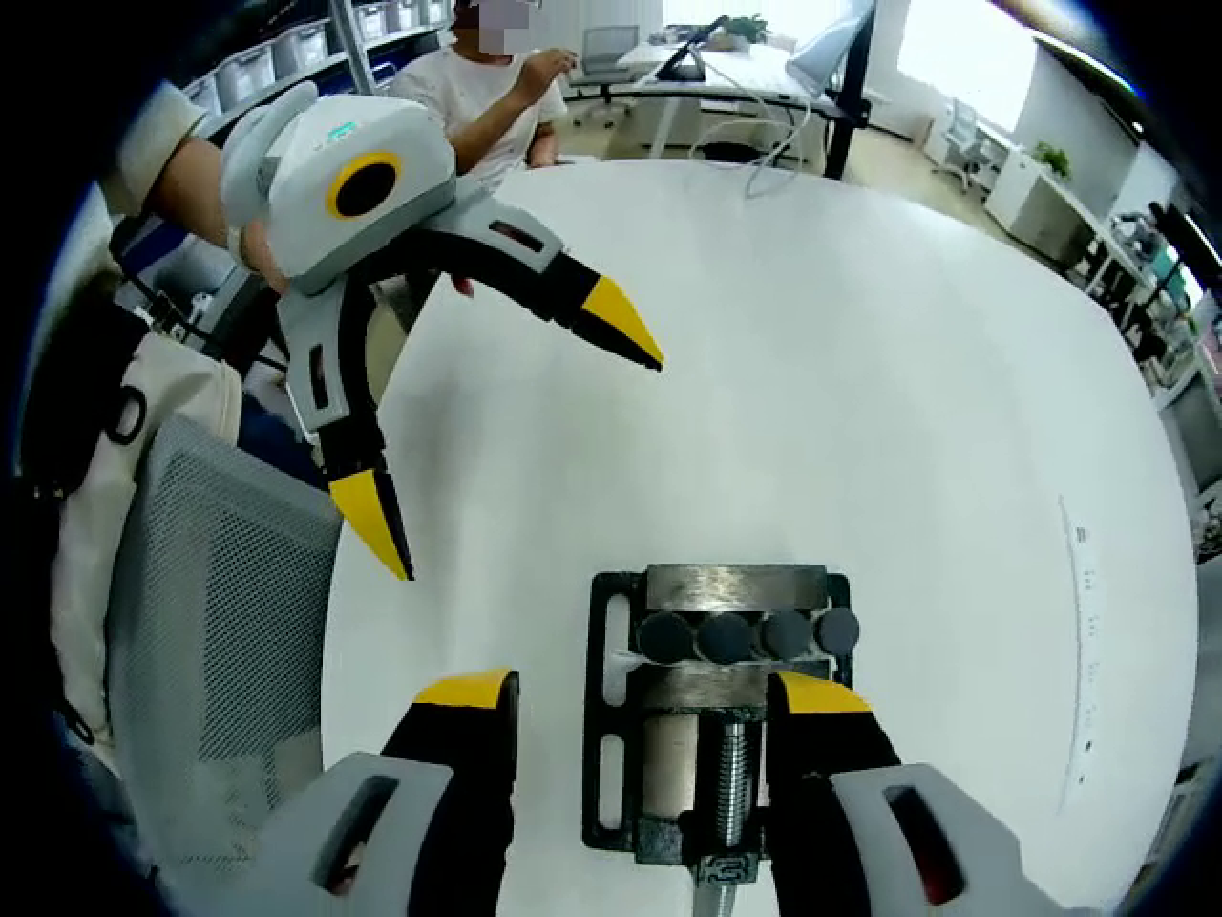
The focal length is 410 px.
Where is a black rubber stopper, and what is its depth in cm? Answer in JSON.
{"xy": [663, 635], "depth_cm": 14.2}
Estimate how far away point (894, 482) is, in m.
0.22
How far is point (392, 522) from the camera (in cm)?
14.3
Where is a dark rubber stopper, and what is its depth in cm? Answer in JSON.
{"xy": [837, 631], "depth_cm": 13.2}
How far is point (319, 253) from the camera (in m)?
0.10
